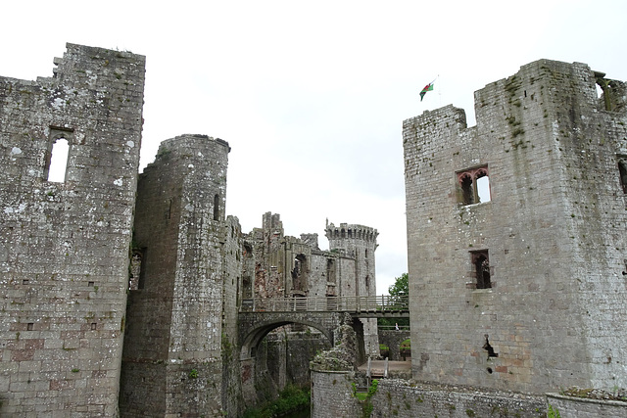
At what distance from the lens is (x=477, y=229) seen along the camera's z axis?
1427cm

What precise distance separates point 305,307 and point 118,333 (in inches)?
490

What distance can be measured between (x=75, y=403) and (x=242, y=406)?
12.2 meters

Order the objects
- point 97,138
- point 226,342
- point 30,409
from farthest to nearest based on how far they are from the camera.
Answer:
point 226,342 > point 97,138 > point 30,409

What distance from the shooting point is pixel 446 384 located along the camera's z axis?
45.4ft

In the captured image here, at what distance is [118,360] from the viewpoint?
11172 mm

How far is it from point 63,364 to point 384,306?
12.9 m

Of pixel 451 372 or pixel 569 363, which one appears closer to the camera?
pixel 569 363

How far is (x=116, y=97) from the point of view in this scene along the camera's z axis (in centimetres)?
1263

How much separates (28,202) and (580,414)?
14508 mm

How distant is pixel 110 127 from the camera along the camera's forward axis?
12.4 metres

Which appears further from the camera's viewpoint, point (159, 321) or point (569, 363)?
point (159, 321)

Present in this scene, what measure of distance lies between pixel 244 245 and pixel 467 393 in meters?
19.1

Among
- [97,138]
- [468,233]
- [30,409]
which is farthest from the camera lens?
[468,233]

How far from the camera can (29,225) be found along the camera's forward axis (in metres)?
11.1

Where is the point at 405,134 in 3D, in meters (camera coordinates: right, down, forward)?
(3.53, -2.87, 16.95)

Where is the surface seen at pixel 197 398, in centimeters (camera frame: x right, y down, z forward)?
(-406, 664, 1537)

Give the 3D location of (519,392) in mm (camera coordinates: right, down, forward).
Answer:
(5800, 5152, 12367)

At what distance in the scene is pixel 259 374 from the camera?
25.9 meters

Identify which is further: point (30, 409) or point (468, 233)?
point (468, 233)

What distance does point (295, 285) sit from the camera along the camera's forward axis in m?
38.9

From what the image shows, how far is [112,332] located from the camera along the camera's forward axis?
11172 mm

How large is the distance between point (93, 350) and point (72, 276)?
6.37 feet
